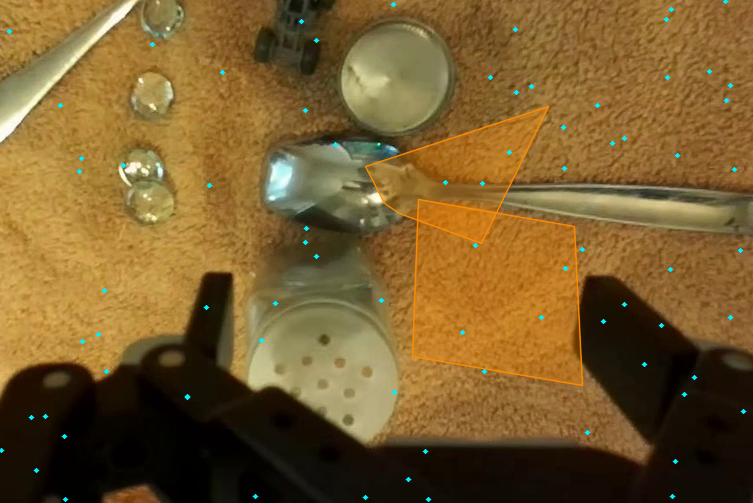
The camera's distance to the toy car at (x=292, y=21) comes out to 9.4 inches.
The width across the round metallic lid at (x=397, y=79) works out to 1.7 inches.
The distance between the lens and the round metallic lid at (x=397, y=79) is 9.9 inches.
